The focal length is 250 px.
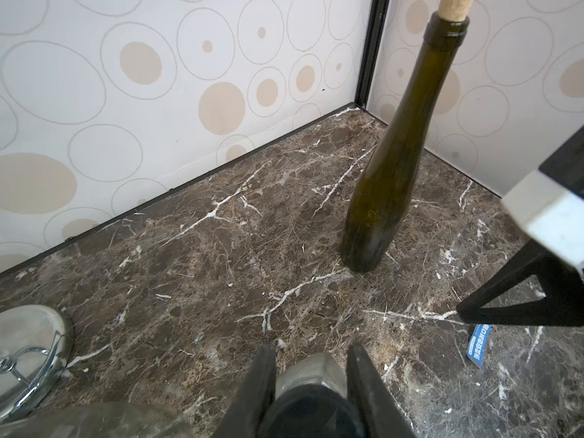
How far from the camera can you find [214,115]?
52.7cm

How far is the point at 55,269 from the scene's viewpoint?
43.9 cm

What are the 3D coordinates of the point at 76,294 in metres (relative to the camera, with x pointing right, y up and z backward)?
(-0.339, -0.111, -0.413)

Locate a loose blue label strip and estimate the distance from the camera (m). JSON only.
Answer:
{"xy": [478, 345], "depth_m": 0.340}

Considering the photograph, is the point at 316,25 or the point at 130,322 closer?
the point at 130,322

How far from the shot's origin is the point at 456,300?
379 millimetres

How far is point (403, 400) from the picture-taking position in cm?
31.1

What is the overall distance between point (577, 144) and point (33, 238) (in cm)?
68.1

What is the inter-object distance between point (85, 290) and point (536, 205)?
0.547 metres

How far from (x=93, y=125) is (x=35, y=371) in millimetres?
334

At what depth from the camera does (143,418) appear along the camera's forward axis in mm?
316

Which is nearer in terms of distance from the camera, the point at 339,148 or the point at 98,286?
the point at 98,286

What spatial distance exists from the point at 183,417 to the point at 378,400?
352 millimetres

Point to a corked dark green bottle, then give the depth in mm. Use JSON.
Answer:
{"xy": [386, 179], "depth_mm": 267}

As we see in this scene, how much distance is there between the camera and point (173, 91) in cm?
45.7

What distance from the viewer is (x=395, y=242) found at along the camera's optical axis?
44.5 cm

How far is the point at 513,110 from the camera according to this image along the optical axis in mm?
469

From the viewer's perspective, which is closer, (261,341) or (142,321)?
(261,341)

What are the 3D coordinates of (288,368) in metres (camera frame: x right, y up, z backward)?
(-0.004, -0.192, -0.339)
